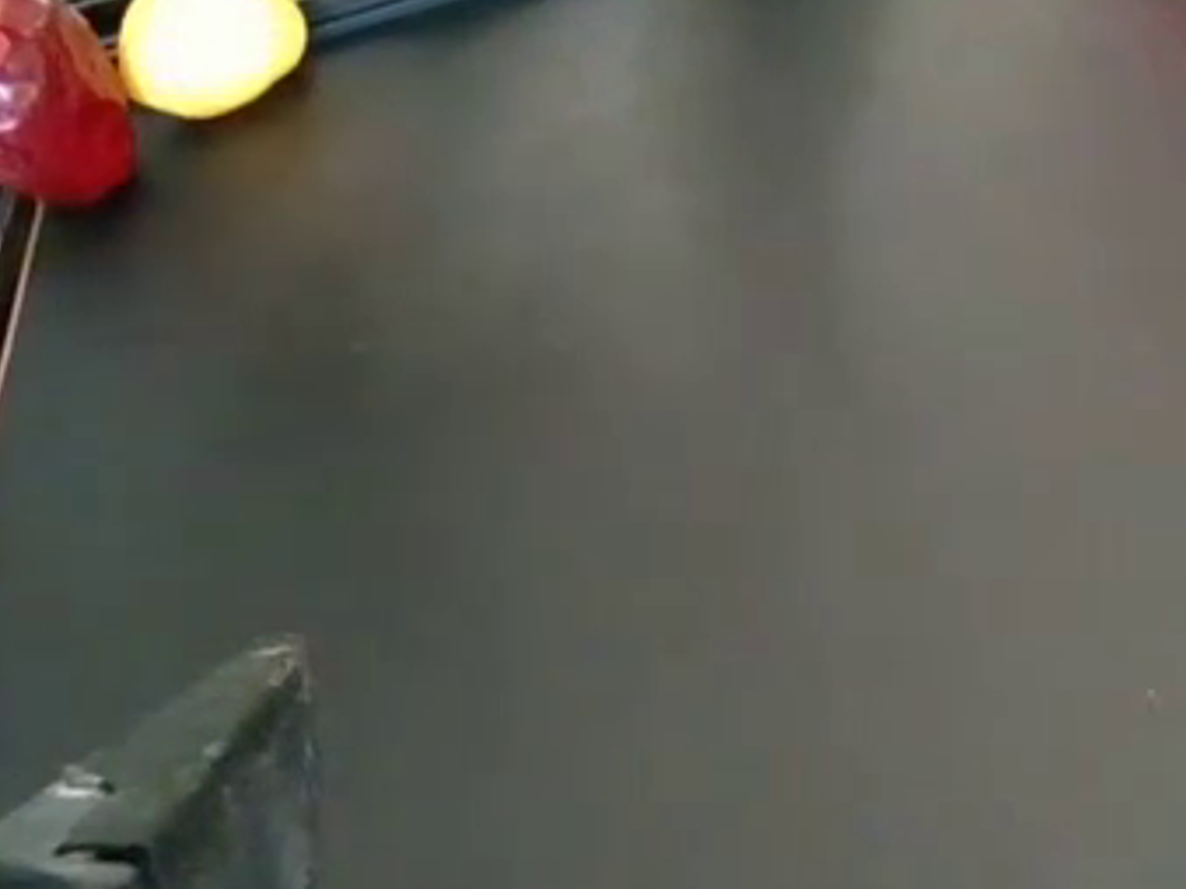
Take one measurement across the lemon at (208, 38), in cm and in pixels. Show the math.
Real size ≈ 7.8 cm
Edges: (119, 68), (302, 7)
Size in the image = √((302 - 119)² + (68 - 7)²) = 193 px
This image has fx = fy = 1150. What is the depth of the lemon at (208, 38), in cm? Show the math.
Distance from the camera = focal length · real size / size in the image = 1150 · 7.8 / 193 = 46.5 cm
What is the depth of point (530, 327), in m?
0.387
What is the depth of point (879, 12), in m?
0.463
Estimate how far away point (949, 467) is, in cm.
32.6
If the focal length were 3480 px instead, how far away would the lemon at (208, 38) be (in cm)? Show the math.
Distance from the camera = focal length · real size / size in the image = 3480 · 7.8 / 193 = 140.6 cm
